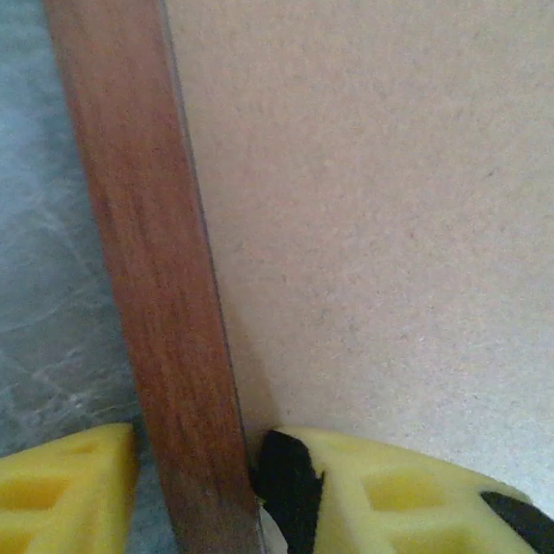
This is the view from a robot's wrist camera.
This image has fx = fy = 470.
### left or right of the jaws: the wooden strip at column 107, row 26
left

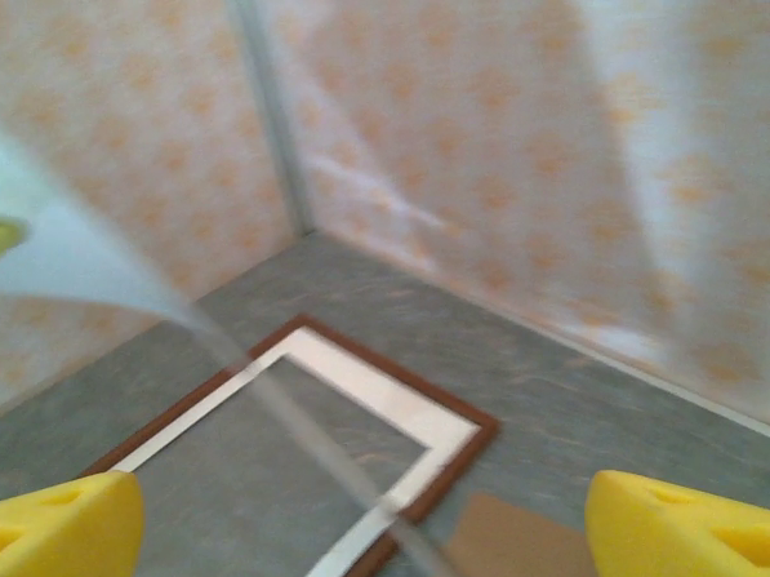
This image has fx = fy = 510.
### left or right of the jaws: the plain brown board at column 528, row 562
right

